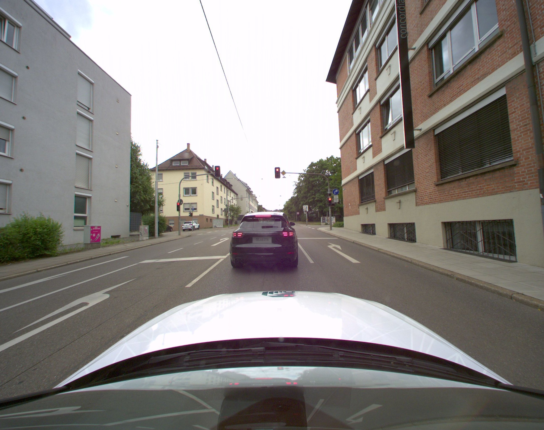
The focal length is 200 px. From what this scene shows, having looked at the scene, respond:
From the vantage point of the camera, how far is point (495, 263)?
540 cm

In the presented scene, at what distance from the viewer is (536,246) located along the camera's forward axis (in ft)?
16.6

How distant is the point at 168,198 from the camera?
37.7m

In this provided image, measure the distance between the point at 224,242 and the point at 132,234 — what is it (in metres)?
11.5

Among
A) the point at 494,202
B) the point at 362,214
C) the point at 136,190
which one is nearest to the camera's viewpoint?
the point at 494,202

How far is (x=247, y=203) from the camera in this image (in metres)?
73.1

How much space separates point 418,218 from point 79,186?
20.2 metres

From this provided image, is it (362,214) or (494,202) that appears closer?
(494,202)

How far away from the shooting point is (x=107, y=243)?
43.2ft

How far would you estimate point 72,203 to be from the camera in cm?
1288

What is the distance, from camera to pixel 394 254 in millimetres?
7413

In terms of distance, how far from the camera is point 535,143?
4955 millimetres

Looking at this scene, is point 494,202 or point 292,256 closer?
point 292,256

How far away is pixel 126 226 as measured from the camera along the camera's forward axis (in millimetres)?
17427

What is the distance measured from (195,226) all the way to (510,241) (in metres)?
34.9

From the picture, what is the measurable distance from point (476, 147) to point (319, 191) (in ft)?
118

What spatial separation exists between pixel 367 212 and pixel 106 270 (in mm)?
14528

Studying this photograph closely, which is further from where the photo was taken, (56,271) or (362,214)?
(362,214)

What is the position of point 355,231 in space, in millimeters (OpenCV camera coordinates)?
(6283, 1417, 16111)

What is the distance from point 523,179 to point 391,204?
6.11 meters

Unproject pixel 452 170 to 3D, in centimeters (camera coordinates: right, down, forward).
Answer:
(660, -158, 759)

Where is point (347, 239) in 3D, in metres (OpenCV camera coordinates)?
(4.34, 1.54, 12.28)

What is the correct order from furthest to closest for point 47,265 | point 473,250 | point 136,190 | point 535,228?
point 136,190 > point 47,265 > point 473,250 > point 535,228
